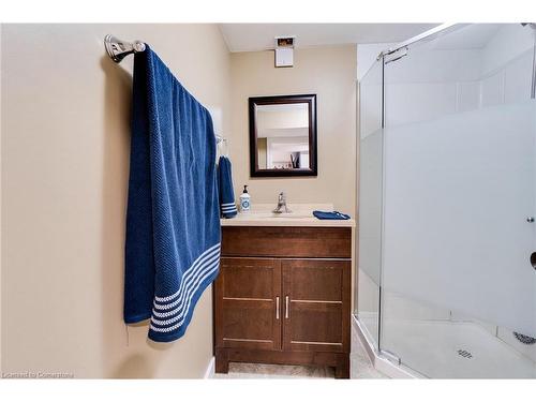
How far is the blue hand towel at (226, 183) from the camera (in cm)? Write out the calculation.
Edges: (221, 156), (229, 218)
Real size ~ 38.1 cm
Apparent size = sqrt((229 - 221)**2 + (218 - 156)**2) = 63 px
Focal length ~ 220 px
Depth = focal length * real size / apparent size = 220 * 38.1 / 63 = 133.0 cm
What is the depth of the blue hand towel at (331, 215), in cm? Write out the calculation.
Edges: (313, 215), (349, 216)
Real size ~ 21.2 cm
Apparent size = sqrt((349 - 313)**2 + (216 - 215)**2) = 36 px
Depth = focal length * real size / apparent size = 220 * 21.2 / 36 = 129.6 cm
